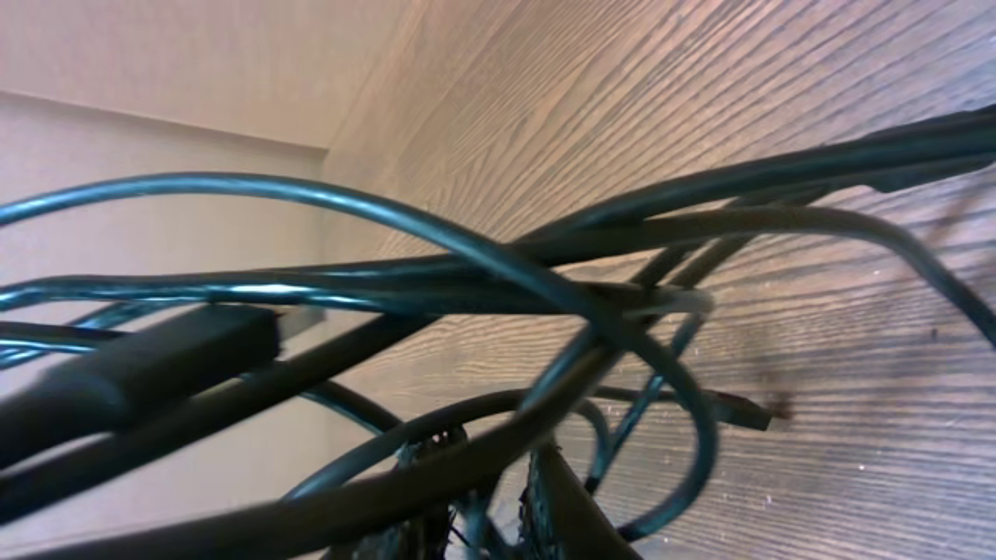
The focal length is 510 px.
What left-right shift would put the TCP in line with the small plug @ (754, 413), in millimetres?
=> Right: 112 millimeters.
Still short of the small plug @ (754, 413) after the jaws advance 45 millimeters straight ahead?
=> Yes.
